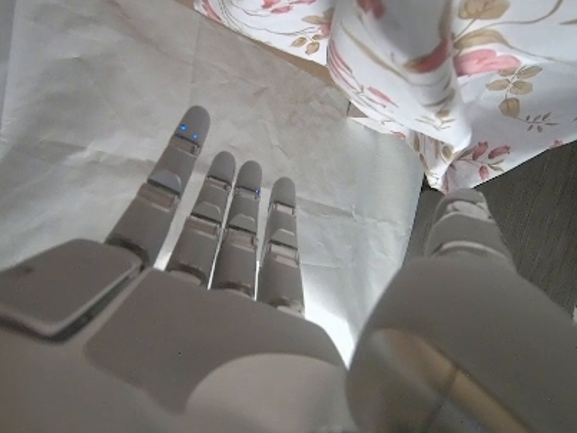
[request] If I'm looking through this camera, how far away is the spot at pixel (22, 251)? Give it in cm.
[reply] 38.8 centimeters
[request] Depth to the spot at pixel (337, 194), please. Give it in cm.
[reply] 75.5 centimeters
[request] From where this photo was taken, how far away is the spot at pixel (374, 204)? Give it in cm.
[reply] 87.4 centimeters
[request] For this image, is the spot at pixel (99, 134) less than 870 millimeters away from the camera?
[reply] yes
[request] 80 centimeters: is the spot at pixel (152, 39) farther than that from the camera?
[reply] no
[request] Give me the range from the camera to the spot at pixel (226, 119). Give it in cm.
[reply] 55.2 centimeters
